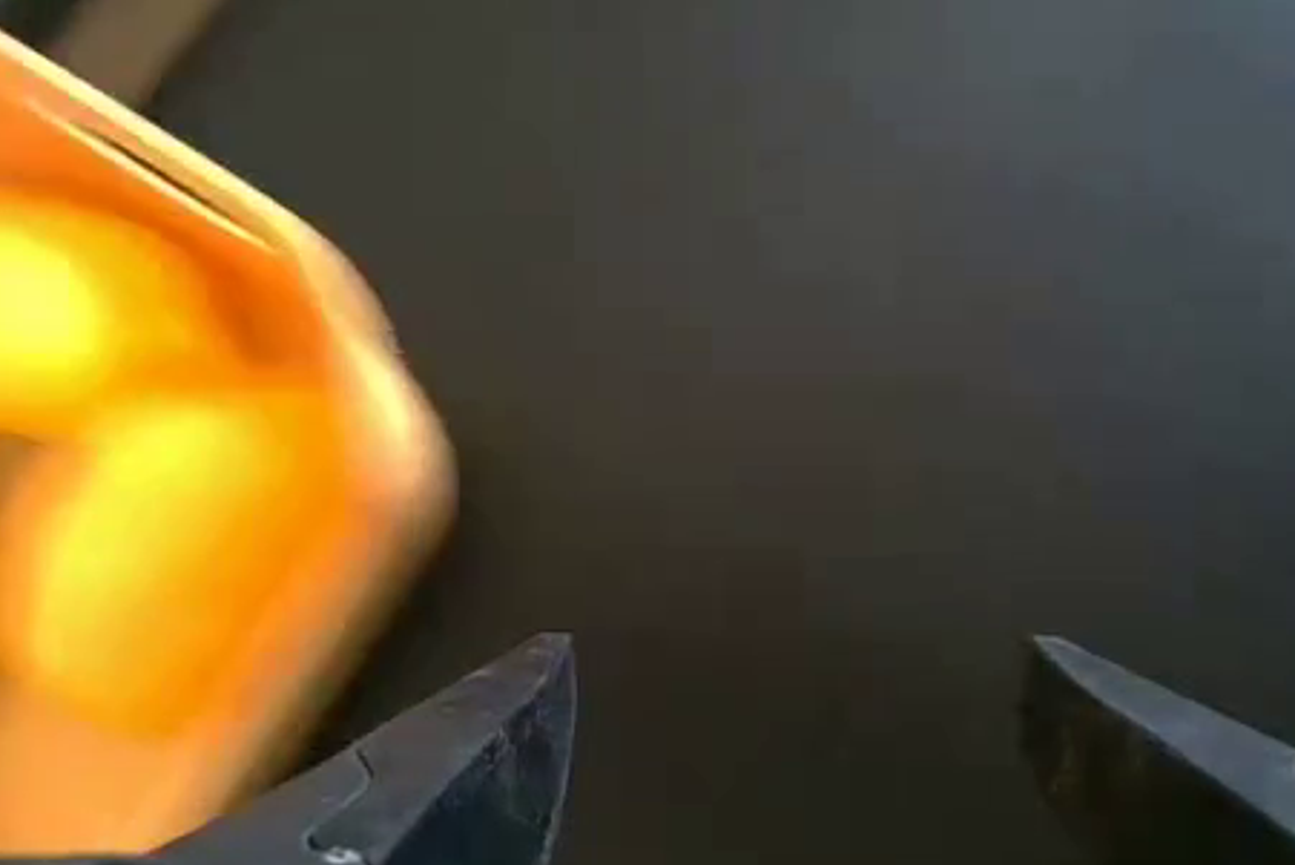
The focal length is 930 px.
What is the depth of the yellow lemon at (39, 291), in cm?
18.5
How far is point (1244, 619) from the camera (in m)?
0.217
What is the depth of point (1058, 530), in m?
0.220
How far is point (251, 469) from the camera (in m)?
0.175
